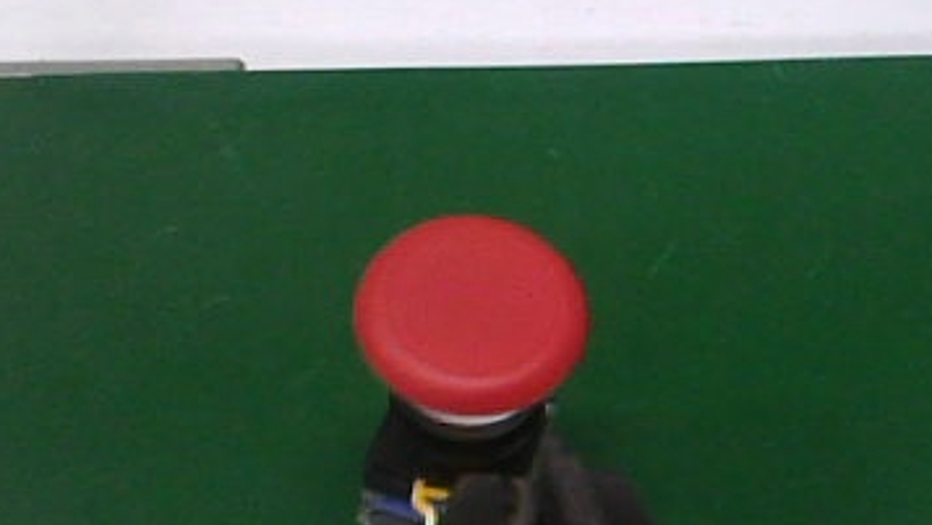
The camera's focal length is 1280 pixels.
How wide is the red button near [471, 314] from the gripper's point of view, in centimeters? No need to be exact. Something like 4 centimeters.
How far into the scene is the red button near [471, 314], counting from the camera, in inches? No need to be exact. Approximately 9 inches.
